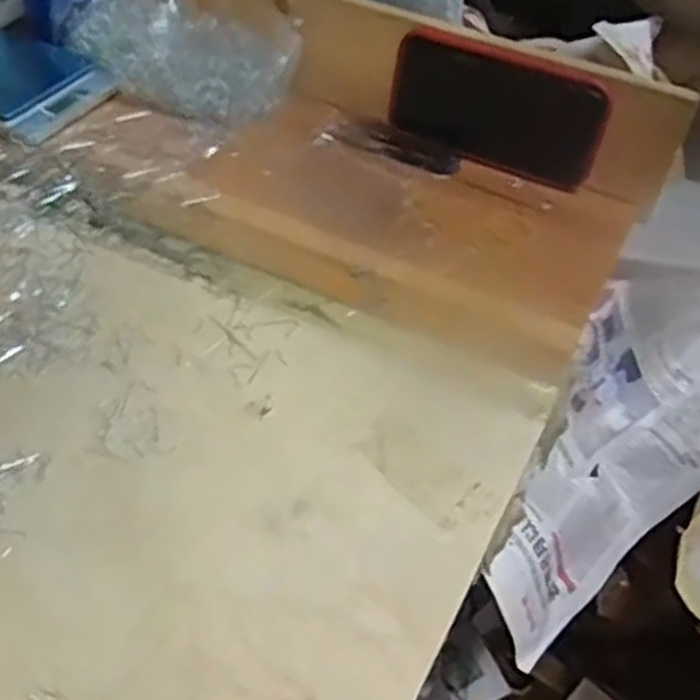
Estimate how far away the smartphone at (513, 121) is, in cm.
60.5
